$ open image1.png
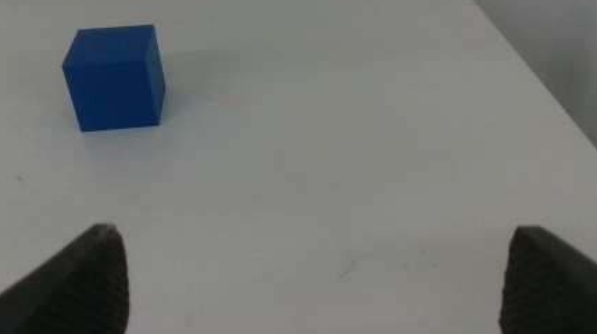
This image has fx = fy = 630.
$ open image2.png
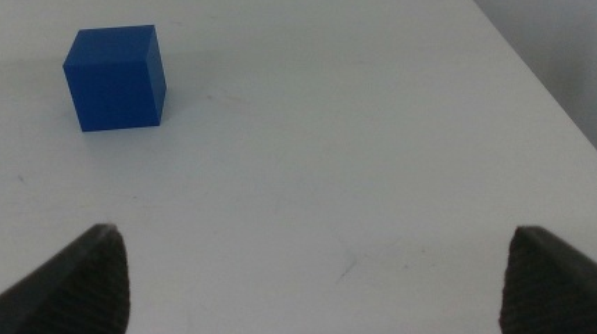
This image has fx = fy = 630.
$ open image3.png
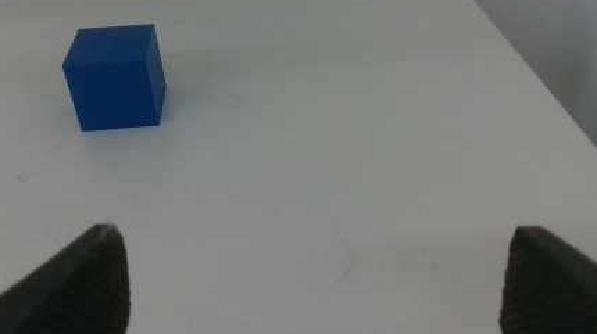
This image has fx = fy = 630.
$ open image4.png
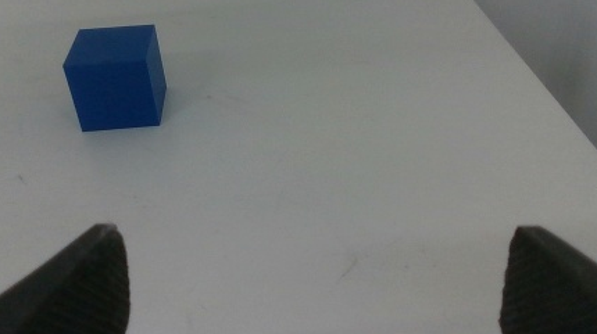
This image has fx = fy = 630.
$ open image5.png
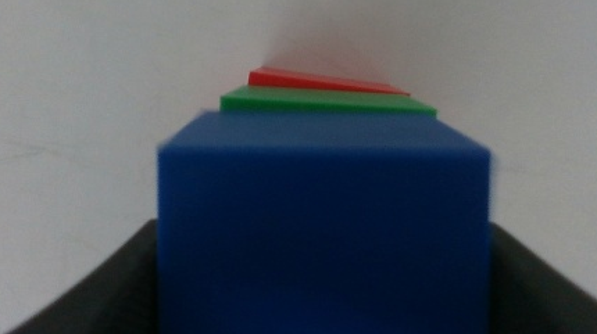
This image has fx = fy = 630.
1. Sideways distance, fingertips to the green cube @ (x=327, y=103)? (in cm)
0.6 cm to the right
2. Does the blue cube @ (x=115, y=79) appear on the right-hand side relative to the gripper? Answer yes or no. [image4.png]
no
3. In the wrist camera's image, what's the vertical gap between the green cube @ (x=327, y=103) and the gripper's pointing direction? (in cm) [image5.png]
1.3 cm up
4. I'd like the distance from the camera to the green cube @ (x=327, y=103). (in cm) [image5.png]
about 16.8 cm
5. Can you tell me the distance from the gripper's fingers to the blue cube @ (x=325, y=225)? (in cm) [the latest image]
about 2.4 cm
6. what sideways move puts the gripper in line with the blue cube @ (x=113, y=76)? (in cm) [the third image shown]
11.3 cm to the left
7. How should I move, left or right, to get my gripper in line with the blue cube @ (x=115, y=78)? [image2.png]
left
